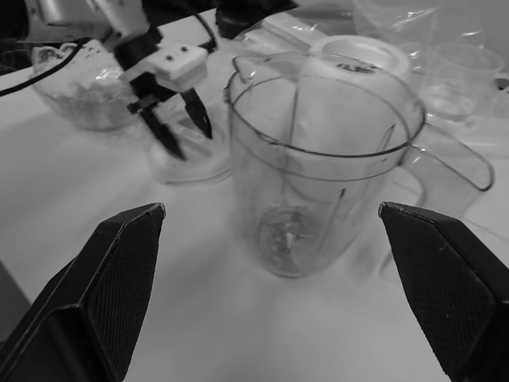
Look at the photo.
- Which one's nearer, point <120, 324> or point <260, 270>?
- point <120, 324>
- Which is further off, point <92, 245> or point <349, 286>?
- point <349, 286>
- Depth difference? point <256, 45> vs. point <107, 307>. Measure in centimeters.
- about 55.5 centimeters
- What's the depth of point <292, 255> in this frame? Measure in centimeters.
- about 31.2 centimeters
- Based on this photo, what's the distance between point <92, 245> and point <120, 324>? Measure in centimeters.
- about 1.8 centimeters
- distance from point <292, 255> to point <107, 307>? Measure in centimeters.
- about 26.2 centimeters
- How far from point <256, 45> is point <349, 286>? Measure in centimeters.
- about 49.5 centimeters
